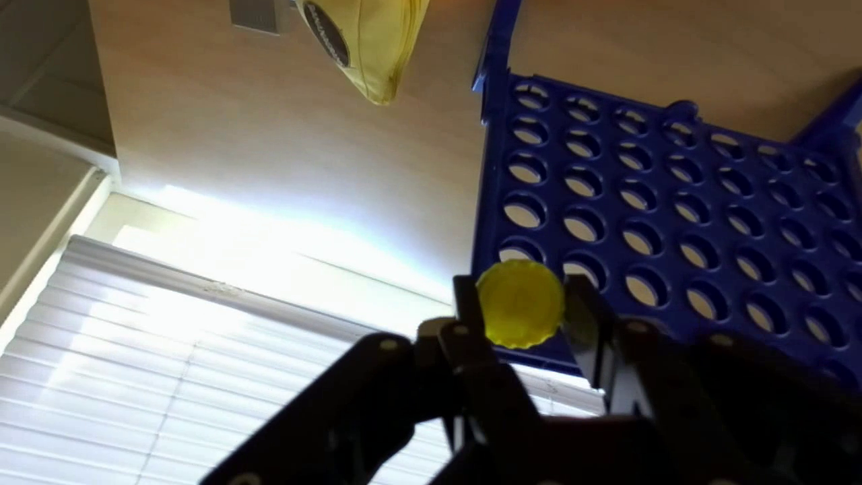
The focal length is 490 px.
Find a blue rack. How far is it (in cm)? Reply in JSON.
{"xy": [698, 213], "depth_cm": 29.3}
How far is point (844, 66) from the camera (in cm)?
34.2
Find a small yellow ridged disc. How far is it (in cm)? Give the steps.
Location: (519, 287)
Edges: (514, 259), (531, 346)
Size in the image = √((531 − 514)² + (346 − 259)²) = 89 px
Actual size ≈ 3.0 cm
Depth = focal length × actual size ÷ size in the image = 490 × 3.0 ÷ 89 = 16.5 cm
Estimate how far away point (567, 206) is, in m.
0.266
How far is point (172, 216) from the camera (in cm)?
70.2
